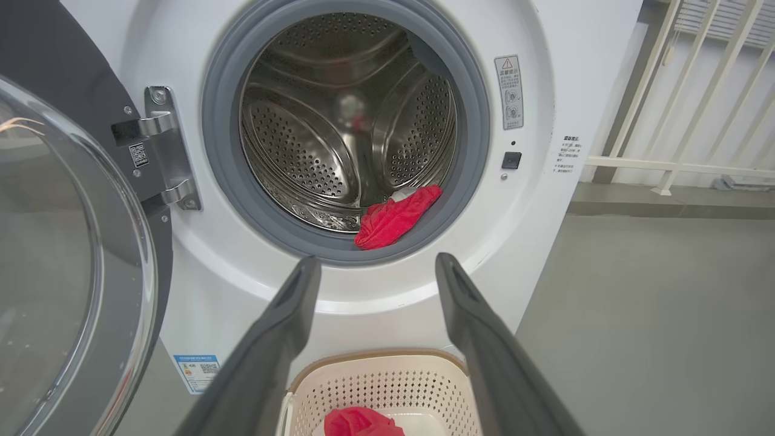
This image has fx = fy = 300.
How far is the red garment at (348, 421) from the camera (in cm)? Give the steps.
Real size ≈ 12.0 cm
Edge pixels: (324, 421), (393, 421)
Size in pixels = 393 − 324 = 69 px
Depth = focal length × real size ÷ size in pixels = 300 × 12.0 ÷ 69 = 52.2 cm
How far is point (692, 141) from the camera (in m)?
1.389
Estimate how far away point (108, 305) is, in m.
0.240
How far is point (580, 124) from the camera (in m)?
0.353
